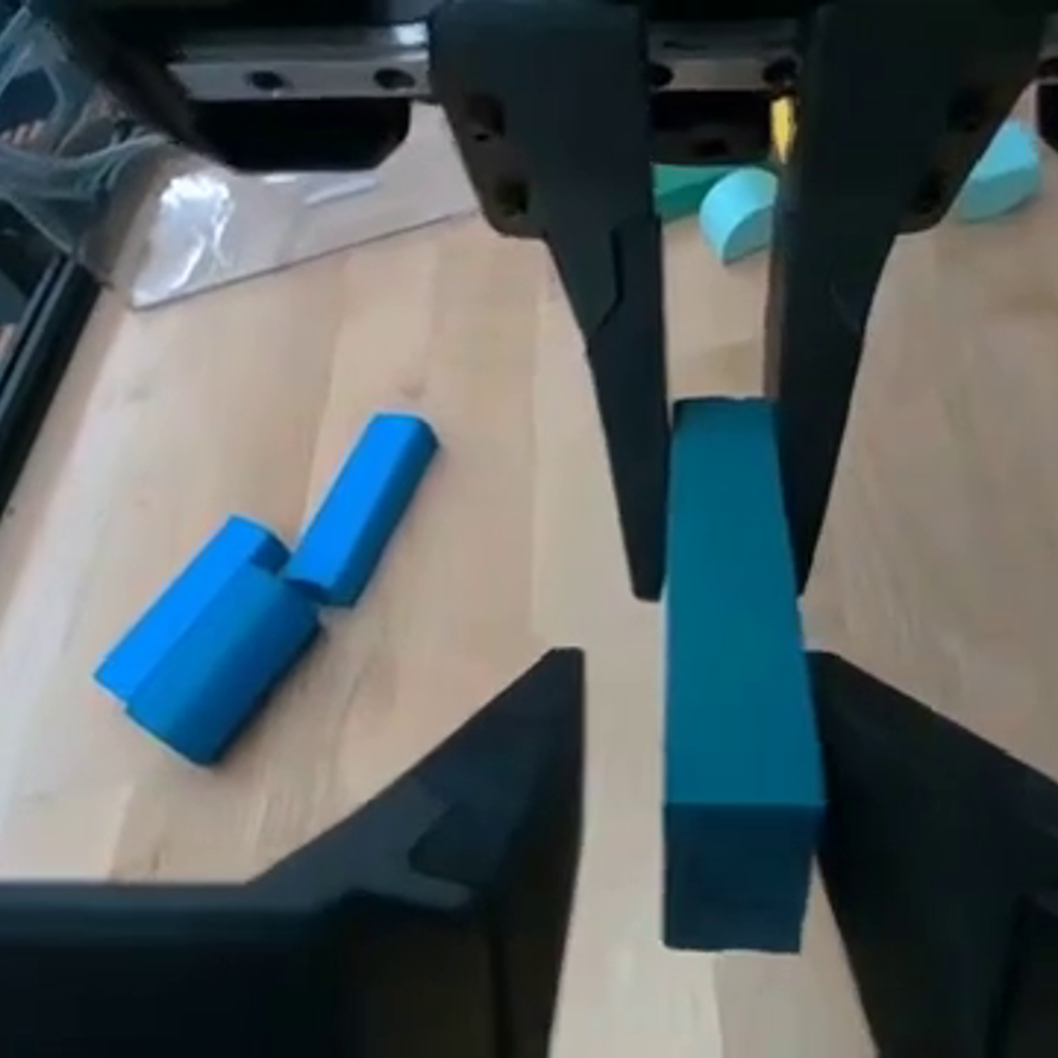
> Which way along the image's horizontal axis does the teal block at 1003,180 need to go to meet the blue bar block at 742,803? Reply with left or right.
left
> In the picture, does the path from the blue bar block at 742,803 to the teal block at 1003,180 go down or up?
up
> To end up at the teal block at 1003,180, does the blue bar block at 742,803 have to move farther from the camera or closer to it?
farther
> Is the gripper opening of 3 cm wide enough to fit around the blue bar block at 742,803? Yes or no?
yes
